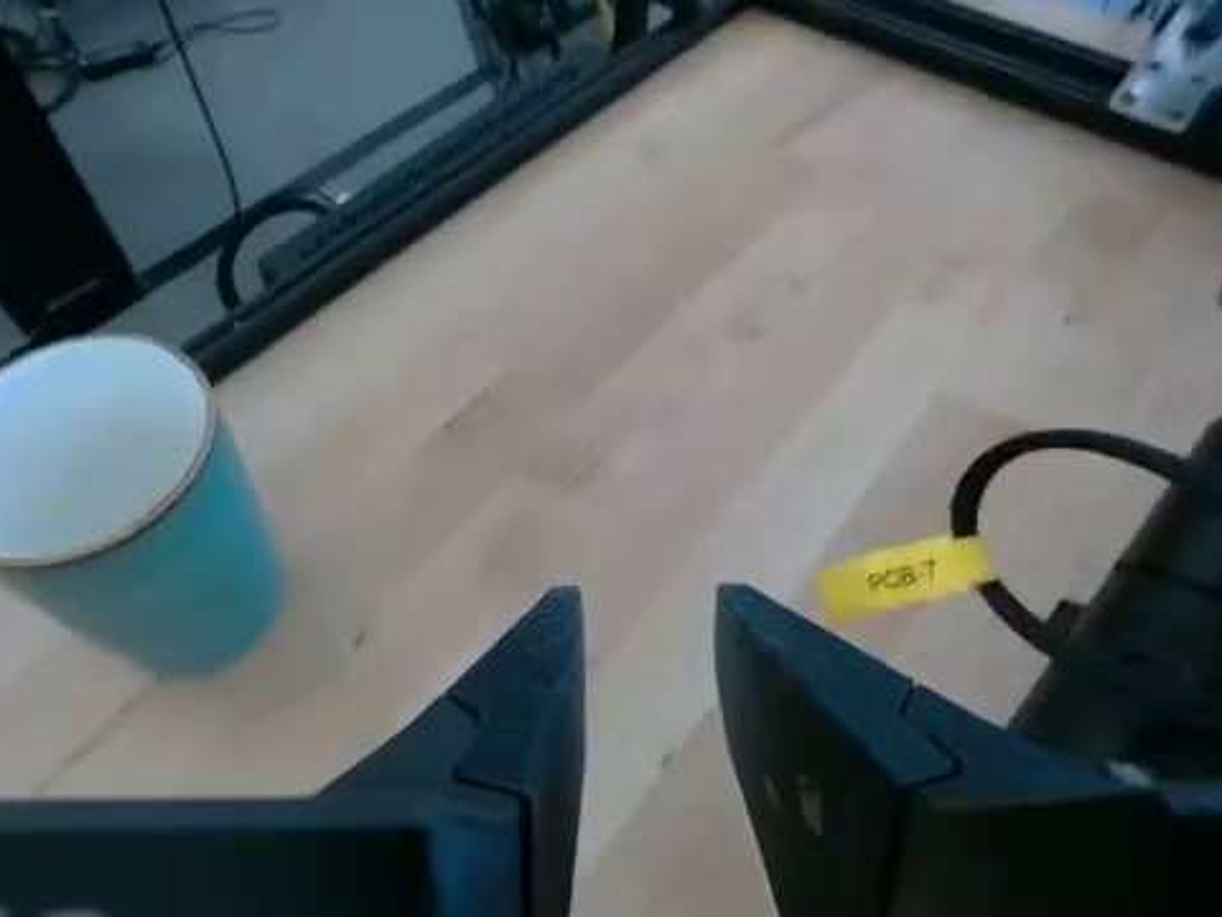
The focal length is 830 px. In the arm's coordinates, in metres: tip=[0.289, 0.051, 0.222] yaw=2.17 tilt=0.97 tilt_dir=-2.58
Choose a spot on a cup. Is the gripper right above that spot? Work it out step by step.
Cup: pixel (87, 495)
Spot straight below the gripper: (565, 889)
Gap right in the image ≈ -0.151 m
Gap up in the image ≈ 0.090 m
Image right, in the arm's axes = (cos(yaw), sin(yaw)) = (cos(2.17), sin(2.17)) = (-0.564, 0.826)
Image up, in the arm's axes = (-sin(yaw), cos(yaw)) = (-0.826, -0.564)
Move = gap right × image right + gap up × image up = -0.151 × (-0.564, 0.826) + 0.090 × (-0.826, -0.564) = (0.011, -0.175) m
New position = tip + move = (0.289, 0.051) + (0.011, -0.175) = (0.300, -0.124) m
Length of the move = √(0.011² + (-0.175)²) = 0.175 m
Lined up (within 0.02 m)? 0.175 ≥ 0.02, so no
